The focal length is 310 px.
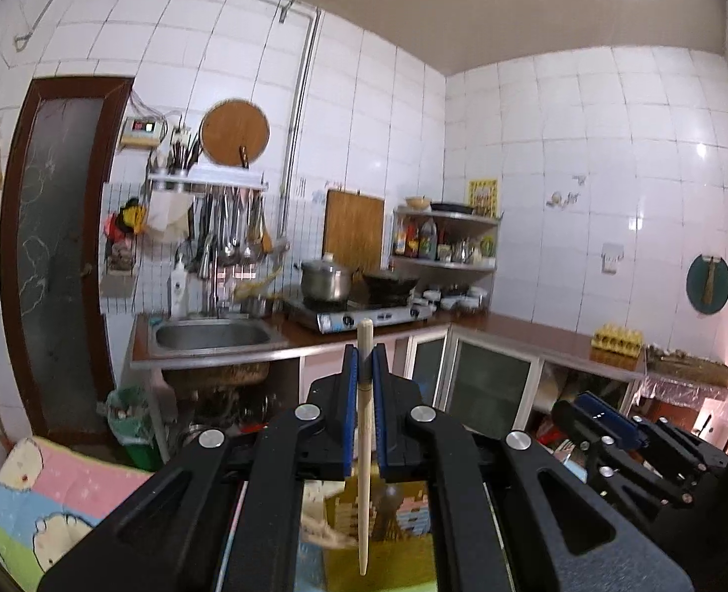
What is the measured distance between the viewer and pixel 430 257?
2044 millimetres

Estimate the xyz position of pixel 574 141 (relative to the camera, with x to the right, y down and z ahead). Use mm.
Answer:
(1393, -988, 1477)

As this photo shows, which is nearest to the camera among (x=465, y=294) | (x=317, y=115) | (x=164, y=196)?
(x=164, y=196)

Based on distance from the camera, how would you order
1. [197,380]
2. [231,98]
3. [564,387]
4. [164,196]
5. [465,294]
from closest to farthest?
[197,380] < [164,196] < [231,98] < [564,387] < [465,294]

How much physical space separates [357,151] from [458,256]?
37.39 inches

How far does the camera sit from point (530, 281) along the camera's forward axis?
1854 mm

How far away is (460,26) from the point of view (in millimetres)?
1428

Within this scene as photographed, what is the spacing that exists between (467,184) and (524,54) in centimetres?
122.8

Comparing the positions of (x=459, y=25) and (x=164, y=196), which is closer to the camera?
(x=164, y=196)

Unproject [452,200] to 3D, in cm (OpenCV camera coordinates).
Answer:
(70.7, -75.9, 231.2)

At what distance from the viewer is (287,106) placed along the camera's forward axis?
4.723ft

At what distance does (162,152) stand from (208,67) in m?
0.53

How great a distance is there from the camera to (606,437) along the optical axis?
114 mm

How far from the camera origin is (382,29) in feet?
5.21

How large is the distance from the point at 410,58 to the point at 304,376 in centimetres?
242.6

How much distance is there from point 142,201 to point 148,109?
1.536ft

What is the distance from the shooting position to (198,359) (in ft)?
2.85

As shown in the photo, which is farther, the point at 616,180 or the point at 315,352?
the point at 616,180

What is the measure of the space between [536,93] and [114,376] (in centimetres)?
317.2

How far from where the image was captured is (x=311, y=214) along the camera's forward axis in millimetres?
1679

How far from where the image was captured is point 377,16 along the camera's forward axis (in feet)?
4.70

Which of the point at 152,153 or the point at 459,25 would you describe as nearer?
the point at 152,153

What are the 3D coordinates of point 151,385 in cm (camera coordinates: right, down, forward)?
(-67.7, 29.7, 78.0)
